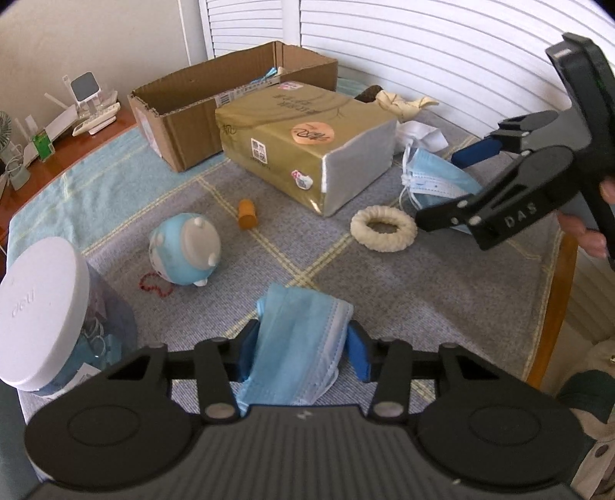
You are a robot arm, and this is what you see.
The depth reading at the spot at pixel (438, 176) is 193 mm.
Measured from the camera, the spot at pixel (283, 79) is 256 mm away.
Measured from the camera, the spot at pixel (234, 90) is 232 mm away.
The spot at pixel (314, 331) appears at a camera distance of 137 mm.
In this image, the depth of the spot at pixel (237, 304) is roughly 180 mm.
